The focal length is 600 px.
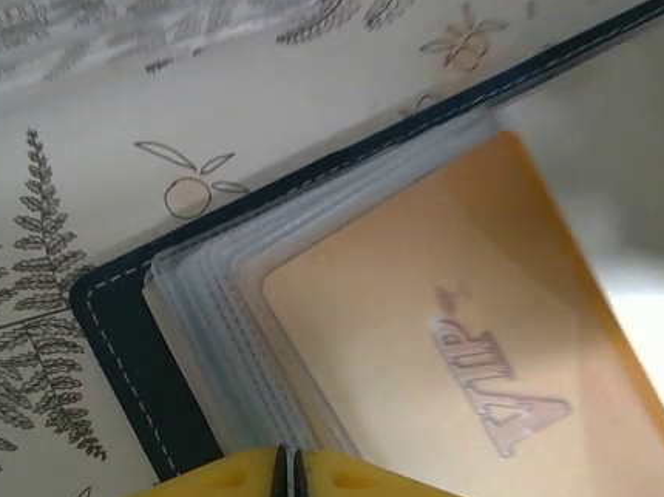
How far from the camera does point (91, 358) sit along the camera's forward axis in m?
0.108

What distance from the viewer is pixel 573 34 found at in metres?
0.132

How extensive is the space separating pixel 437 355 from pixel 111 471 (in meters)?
0.064

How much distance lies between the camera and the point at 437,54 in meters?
0.125

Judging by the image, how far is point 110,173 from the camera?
0.109 metres

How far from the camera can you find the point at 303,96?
0.387 ft

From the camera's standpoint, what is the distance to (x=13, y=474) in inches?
4.09

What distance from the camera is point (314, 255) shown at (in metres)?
0.105

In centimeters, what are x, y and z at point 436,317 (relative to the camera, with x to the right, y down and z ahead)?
(1.8, 1.2, 10.8)

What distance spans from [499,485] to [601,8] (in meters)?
0.101

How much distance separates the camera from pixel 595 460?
0.113 meters

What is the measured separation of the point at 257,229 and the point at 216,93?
0.028m

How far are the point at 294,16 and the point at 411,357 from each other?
6.9 cm

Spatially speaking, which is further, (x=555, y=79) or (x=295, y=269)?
(x=555, y=79)

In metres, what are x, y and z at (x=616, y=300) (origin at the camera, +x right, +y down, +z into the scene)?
(0.054, 0.010, 0.119)

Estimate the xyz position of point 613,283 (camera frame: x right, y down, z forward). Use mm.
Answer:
(54, 7, 119)

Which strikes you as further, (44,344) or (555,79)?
(555,79)

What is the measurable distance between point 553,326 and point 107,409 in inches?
3.28

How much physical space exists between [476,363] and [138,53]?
84mm

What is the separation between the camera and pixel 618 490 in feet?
0.372
